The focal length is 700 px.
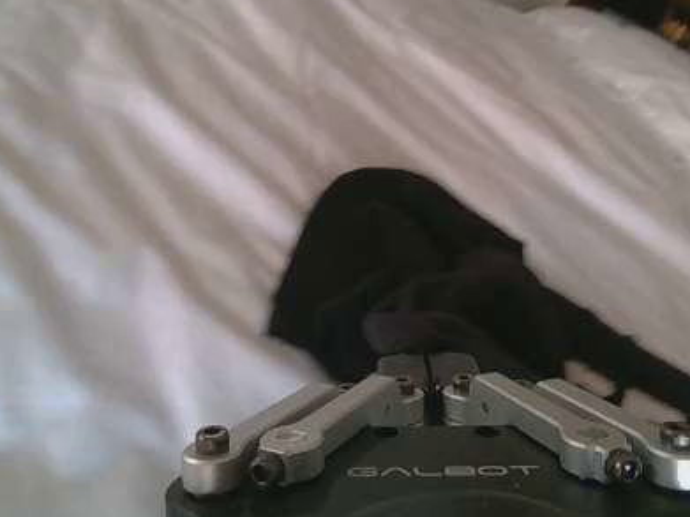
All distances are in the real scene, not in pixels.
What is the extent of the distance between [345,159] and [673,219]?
43.3cm

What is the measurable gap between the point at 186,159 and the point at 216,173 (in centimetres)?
2.4

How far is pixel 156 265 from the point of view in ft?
1.356

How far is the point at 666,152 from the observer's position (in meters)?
1.109

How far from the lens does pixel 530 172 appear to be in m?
0.786

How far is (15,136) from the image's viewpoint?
0.452 metres

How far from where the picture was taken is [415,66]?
0.906 meters

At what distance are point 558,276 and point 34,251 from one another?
0.438m

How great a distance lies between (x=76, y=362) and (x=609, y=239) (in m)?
0.564

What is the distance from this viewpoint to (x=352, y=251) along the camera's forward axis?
484mm

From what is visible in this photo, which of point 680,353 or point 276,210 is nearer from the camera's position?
point 276,210

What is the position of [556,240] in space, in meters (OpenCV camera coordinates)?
(0.208, -0.018, 0.673)

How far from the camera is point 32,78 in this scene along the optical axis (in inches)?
20.20

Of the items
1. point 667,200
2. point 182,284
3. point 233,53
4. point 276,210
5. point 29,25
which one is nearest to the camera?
point 182,284

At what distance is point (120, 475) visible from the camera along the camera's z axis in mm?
309

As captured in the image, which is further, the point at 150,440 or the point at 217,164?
the point at 217,164

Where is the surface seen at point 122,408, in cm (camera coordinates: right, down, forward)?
(-10.2, 6.9, 33.3)

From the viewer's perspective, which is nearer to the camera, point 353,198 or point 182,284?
point 182,284

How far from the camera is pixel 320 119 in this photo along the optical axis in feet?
2.139

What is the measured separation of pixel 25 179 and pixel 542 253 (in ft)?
1.444

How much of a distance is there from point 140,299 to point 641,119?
1106mm

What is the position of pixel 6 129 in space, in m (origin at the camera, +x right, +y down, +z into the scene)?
(-0.218, -0.083, 0.453)

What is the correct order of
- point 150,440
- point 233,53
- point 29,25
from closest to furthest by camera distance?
point 150,440 < point 29,25 < point 233,53
